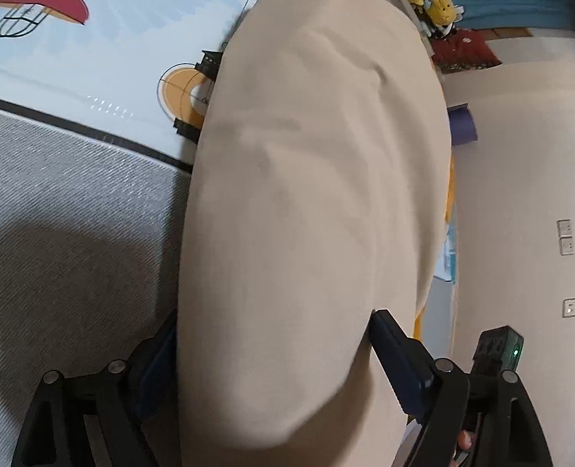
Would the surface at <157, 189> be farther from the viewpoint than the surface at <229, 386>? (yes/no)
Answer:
Yes.
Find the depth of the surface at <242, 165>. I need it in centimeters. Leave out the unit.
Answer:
9.3
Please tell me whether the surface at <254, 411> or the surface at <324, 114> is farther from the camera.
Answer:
surface at <324, 114>
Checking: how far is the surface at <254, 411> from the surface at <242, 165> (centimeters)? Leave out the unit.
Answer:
9.1
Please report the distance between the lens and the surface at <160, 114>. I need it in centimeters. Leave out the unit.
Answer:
10.0
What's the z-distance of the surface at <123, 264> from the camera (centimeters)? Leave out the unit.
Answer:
8.7
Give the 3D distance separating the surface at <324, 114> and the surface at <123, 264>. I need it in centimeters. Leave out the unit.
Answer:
10.6
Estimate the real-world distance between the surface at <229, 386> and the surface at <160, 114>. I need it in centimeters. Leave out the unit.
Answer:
11.7
